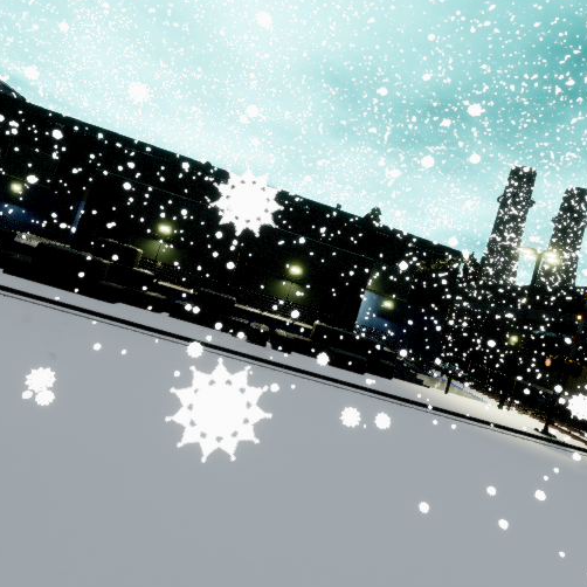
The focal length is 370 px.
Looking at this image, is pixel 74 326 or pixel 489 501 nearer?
pixel 489 501

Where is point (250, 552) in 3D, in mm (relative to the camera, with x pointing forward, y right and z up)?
(5126, -530, -3321)

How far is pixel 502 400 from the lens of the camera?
881 inches

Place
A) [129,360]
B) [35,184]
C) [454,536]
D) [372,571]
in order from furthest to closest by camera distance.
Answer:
[35,184], [129,360], [454,536], [372,571]

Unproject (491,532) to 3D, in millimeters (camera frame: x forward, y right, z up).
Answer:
(7543, 3924, -4676)

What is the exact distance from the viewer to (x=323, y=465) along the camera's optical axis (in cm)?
829

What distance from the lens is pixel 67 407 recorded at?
7.54 m

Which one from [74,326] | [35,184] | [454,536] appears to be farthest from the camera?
[35,184]

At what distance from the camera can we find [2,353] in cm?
921

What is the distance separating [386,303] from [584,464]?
1759 centimetres

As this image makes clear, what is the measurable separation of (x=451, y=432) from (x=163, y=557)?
12.7 meters

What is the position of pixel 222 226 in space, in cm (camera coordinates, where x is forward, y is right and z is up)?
(2231, -415, 407)

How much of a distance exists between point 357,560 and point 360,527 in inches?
33.7

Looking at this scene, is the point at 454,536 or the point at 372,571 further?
the point at 454,536

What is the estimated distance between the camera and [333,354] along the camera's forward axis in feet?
64.0

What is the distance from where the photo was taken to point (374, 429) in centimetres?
1192

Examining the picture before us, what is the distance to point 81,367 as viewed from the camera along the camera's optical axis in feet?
32.1

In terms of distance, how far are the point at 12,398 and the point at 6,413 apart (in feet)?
2.14

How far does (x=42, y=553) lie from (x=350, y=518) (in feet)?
14.5

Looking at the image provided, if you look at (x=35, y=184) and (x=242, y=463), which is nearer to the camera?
(x=242, y=463)

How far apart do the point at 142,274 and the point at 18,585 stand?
16759 mm

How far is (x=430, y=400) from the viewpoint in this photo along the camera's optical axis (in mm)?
18357

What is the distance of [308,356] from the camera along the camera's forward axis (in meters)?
20.4
